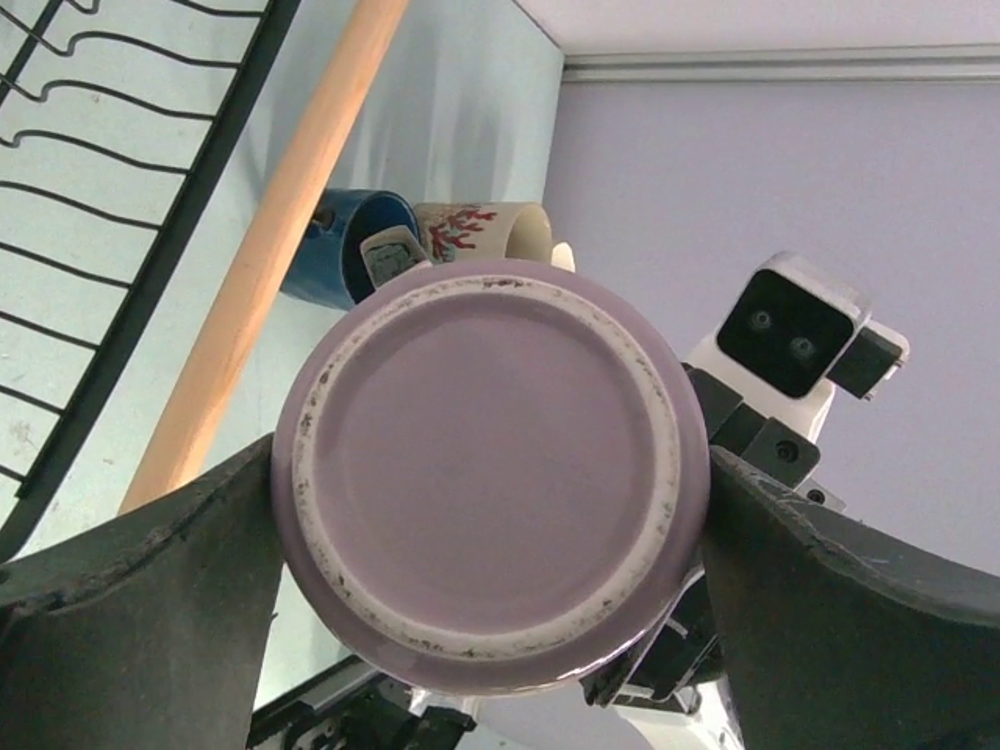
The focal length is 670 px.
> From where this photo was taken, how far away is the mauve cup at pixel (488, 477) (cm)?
Roughly 12.3 cm.
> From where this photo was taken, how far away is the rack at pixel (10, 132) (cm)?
Roughly 33.5 cm.
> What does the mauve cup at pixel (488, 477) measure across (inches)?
Roughly 3.1 in.
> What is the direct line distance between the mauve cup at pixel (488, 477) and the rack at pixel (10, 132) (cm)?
Roughly 35.6 cm.
